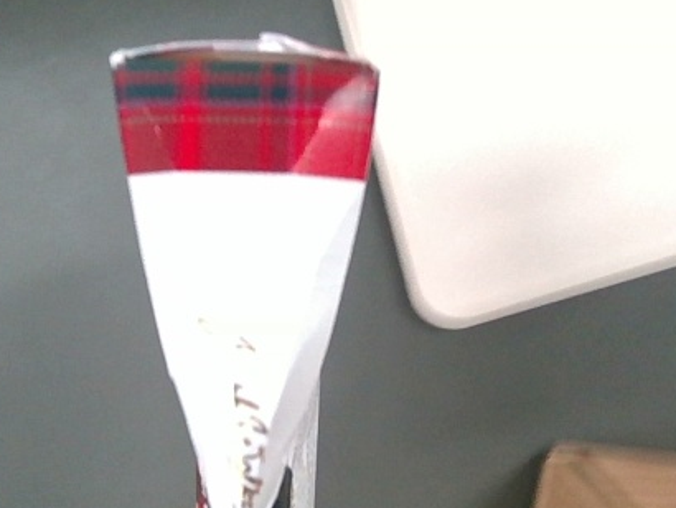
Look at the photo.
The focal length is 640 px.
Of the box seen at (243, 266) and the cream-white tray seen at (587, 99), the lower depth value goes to the box.
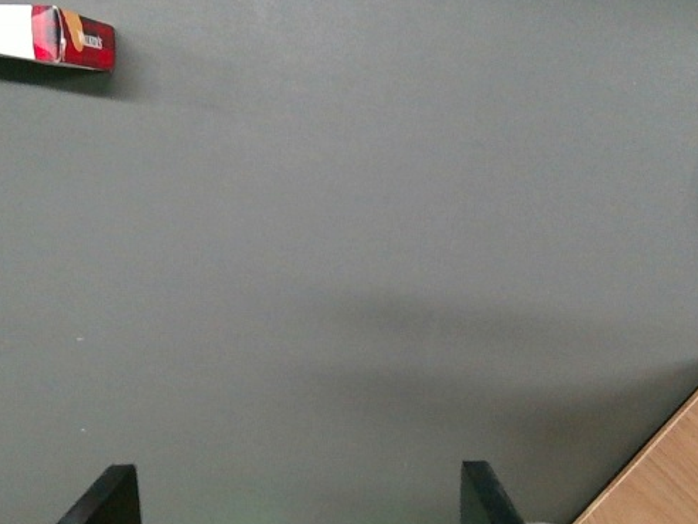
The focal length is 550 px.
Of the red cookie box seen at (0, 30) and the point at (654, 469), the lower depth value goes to the red cookie box seen at (0, 30).
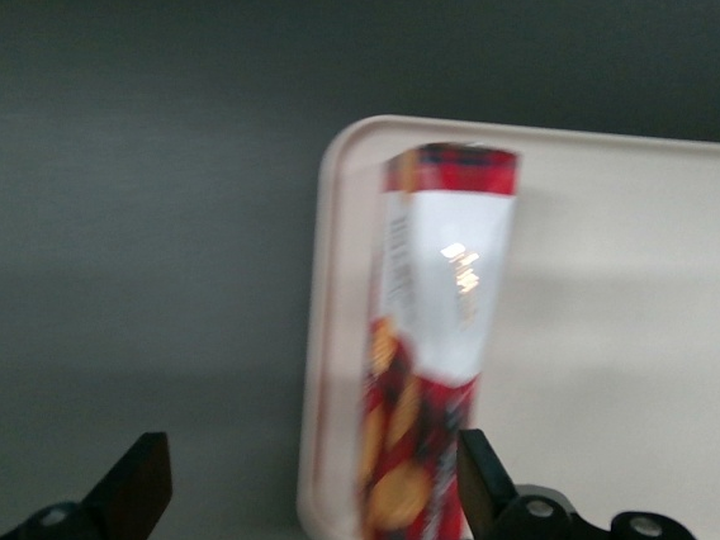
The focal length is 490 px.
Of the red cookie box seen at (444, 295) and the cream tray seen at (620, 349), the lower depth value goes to the red cookie box.
